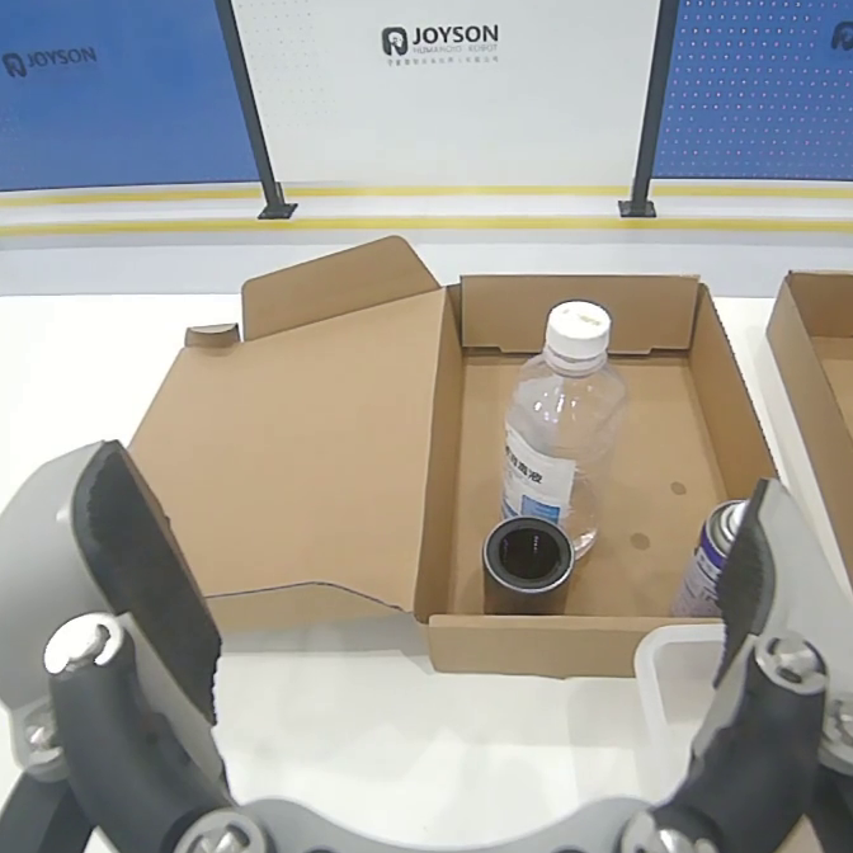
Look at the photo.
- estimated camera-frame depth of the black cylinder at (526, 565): 0.35m
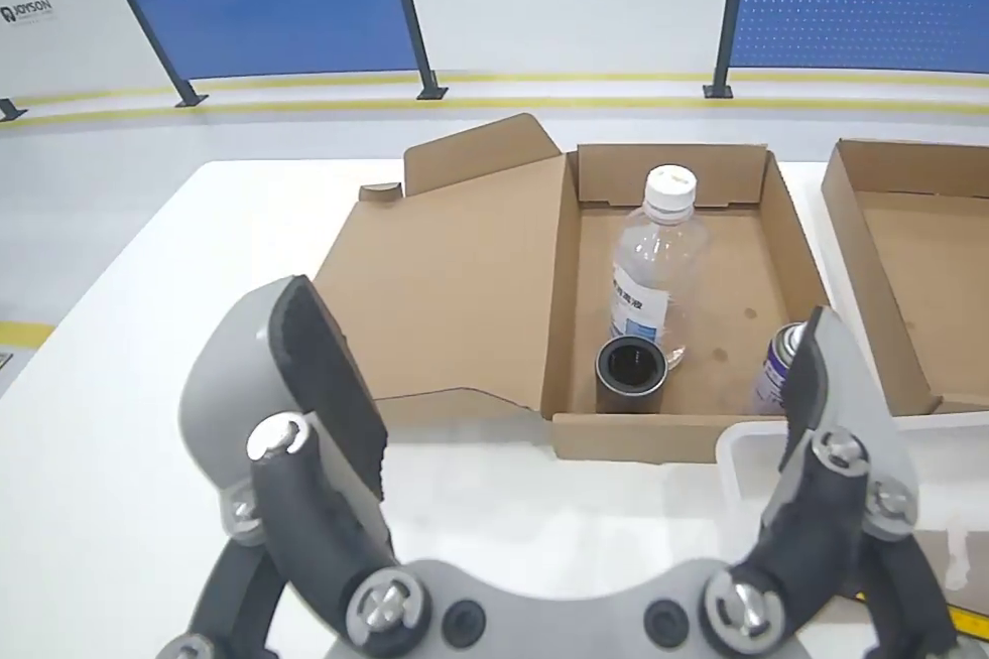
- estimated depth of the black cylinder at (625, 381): 0.35m
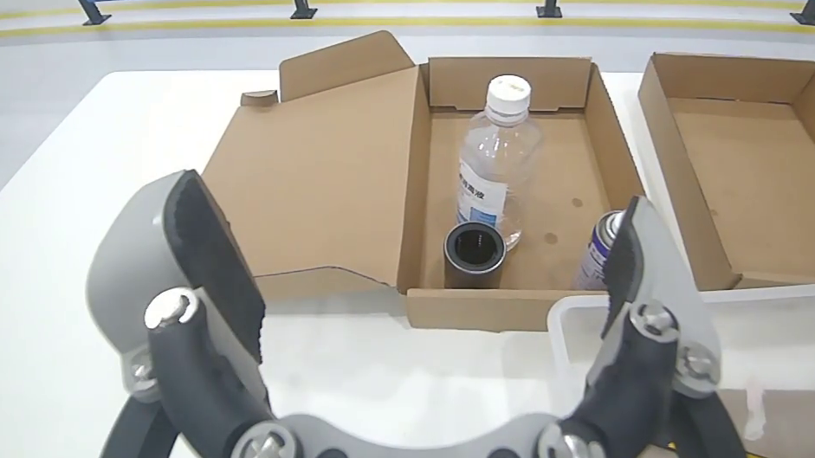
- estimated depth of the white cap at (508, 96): 0.29m
